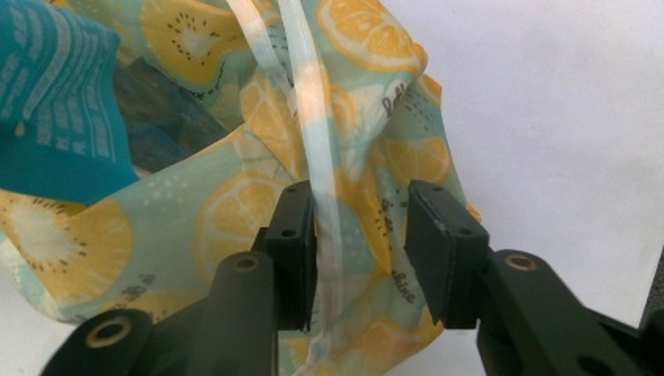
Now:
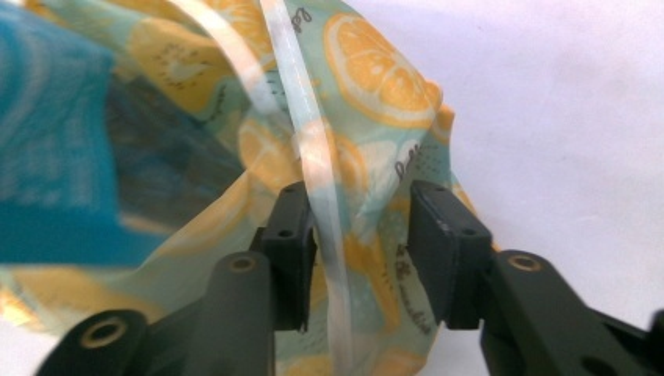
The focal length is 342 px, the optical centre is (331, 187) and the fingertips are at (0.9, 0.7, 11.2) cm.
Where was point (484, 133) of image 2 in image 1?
[461, 108]
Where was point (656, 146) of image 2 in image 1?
[614, 113]
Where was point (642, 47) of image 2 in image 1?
[600, 24]
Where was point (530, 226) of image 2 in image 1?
[502, 189]
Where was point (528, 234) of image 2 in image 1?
[501, 196]
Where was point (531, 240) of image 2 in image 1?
[504, 202]
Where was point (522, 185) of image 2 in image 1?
[495, 153]
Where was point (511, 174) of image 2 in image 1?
[485, 144]
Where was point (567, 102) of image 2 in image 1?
[534, 76]
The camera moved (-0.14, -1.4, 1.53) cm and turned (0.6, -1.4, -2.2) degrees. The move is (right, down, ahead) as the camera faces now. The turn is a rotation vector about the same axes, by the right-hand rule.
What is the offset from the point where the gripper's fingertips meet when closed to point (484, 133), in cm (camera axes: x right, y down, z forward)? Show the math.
Match in image 1: (461, 108)
Lens distortion: small
Without the rotation = (461, 108) rotated by (-0.6, 1.4, 2.2) degrees = (473, 116)
Shift in y = 116 - 133 = -17 px
Pixels from centre = 116 - 187 = -71 px
Depth = (focal length × move down - pixels from centre × move ahead) / shift = (342 × (-1.4) - (-71) × 1.53) / (-17) = (-478.8 - (-108.63)) / (-17) = -370.17 / (-17) = 21.8 cm
Right of the camera = (x - centre x) × depth / focal length = (484 - 331) × 21.8 / 342 = 9.8 cm
Down from the camera = (y - centre y) × depth / focal length = (133 - 187) × 21.8 / 342 = -3.4 cm
From the fingertips = (right, down, depth) - fingertips = (9.8, -3.4, 21.8) - (0.9, 0.7, 11.2) = (8.9, -4.1, 10.6) cm
Between the fingers? no
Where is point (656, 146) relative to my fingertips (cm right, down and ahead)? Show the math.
Match in image 1: (614, 113)
Lens distortion: small
Without the rotation = (614, 113) rotated by (-0.6, 1.4, 2.2) degrees = (630, 127)
Shift in x = 630 - 656 = -26 px
Pixels from centre = 630 - 331 = 299 px
Depth = (focal length × move right - pixels from centre × move ahead) / shift = (342 × (-0.14) - 299 × 1.53) / (-26) = (-47.88 - 457.47) / (-26) = -505.35 / (-26) = 19.4 cm
Right of the camera ≈ 18.7 cm
Down from the camera ≈ -2.4 cm
From the fingertips = (right, down, depth) - fingertips = (18.7, -2.4, 19.4) - (0.9, 0.7, 11.2) = (17.8, -3.1, 8.2) cm
Between the fingers? no
